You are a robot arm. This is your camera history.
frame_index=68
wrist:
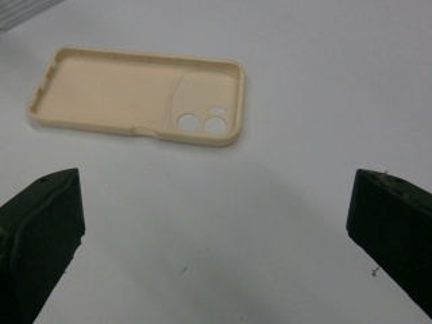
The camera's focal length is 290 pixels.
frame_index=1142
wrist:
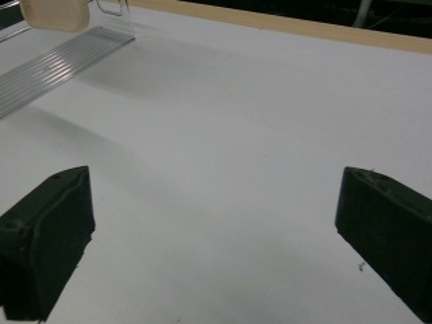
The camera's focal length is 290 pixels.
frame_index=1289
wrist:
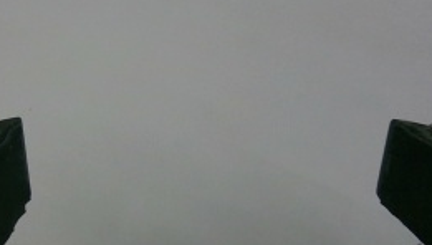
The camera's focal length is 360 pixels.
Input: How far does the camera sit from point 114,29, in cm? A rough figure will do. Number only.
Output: 24
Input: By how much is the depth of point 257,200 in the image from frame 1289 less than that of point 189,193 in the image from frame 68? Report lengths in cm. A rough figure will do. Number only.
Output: 3
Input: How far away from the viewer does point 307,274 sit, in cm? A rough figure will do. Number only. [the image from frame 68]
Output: 18
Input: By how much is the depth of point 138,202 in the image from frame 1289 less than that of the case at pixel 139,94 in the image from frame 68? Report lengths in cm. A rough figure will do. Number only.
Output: 8
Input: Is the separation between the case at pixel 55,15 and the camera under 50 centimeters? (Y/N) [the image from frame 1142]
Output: Y.
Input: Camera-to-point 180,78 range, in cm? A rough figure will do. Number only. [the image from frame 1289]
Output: 22
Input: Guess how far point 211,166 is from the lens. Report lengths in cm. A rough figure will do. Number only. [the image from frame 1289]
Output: 18
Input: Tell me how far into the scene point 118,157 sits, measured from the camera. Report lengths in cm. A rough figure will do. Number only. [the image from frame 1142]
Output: 25
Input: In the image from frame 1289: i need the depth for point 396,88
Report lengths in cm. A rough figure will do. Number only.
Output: 22
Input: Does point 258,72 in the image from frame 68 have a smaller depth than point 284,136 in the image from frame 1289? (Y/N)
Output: N.
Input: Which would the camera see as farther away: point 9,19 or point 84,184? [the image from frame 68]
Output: point 9,19
